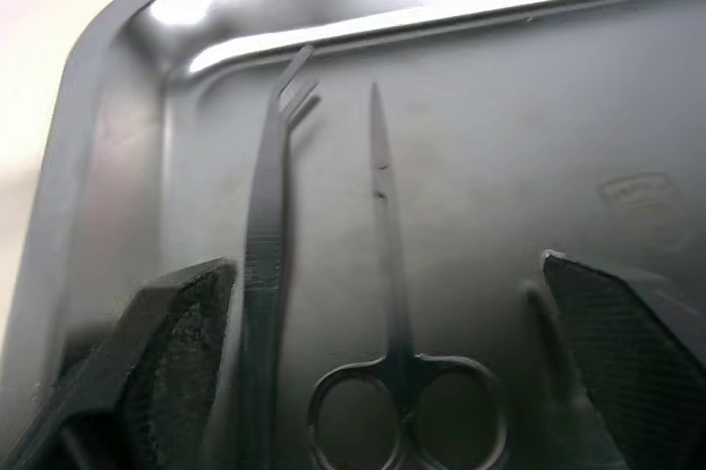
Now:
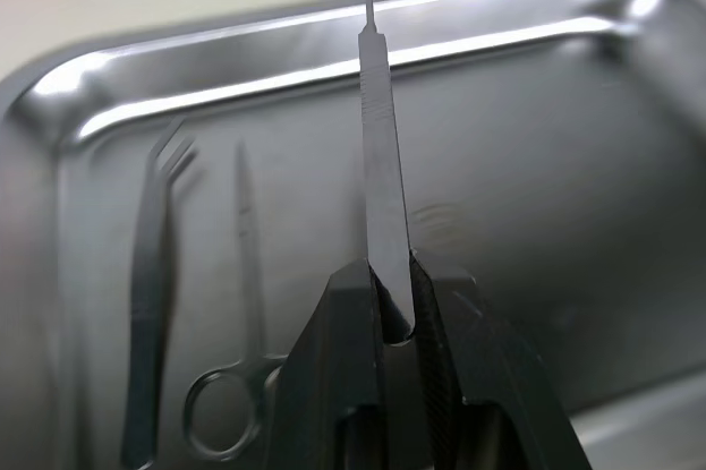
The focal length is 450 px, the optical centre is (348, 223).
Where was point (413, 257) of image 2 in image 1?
on the gripper
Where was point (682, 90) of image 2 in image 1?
out of view
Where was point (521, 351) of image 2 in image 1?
on the gripper
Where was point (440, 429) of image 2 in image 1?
on the gripper
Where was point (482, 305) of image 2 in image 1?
on the gripper
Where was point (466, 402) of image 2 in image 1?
on the gripper
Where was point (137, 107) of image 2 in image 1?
[255, 39]
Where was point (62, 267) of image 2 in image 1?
[167, 220]
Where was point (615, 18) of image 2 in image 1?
out of view
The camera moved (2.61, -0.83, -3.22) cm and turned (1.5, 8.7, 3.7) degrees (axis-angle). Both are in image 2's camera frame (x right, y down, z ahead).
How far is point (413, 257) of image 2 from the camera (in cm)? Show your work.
Same point in image 1: it moves with the camera, so can't triangulate
Depth by eye ≈ 9.2 cm
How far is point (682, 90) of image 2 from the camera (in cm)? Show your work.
Same point in image 1: out of view, so can't triangulate
Depth by eye ≈ 20.5 cm
